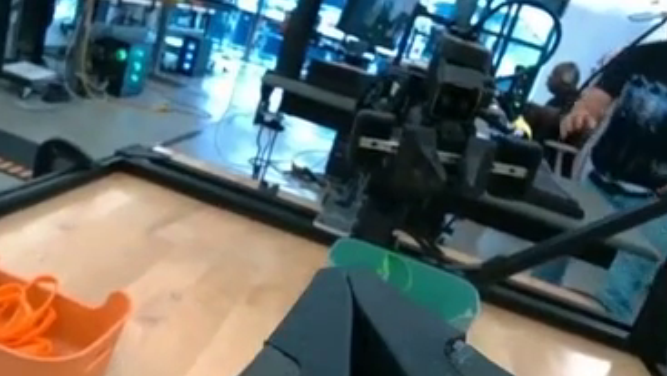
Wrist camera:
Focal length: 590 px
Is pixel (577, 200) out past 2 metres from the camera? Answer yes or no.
no
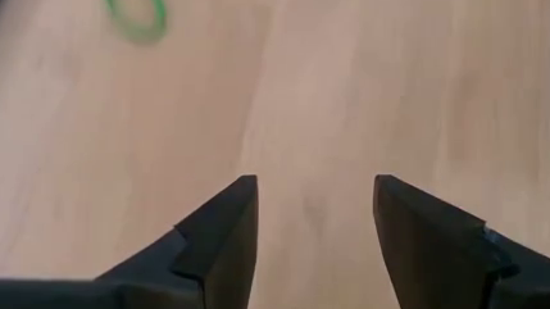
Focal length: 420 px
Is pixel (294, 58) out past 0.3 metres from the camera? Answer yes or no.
no
